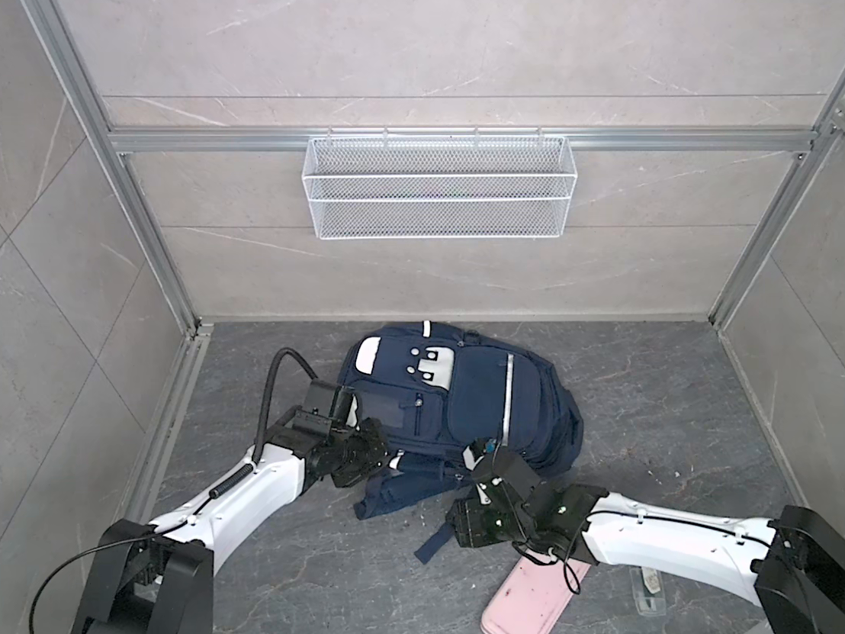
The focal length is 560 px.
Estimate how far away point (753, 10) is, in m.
0.810
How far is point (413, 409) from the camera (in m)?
0.994
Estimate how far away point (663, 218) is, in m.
1.075
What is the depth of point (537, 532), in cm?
64.9
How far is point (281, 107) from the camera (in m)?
0.908
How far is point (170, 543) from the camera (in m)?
0.466
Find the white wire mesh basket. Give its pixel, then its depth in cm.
(352, 197), 95.6 cm
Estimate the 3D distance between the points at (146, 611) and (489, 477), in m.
0.380
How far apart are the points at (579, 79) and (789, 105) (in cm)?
36.1
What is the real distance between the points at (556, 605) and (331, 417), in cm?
44.0
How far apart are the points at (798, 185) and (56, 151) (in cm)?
122.0
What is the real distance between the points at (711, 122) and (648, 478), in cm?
61.7
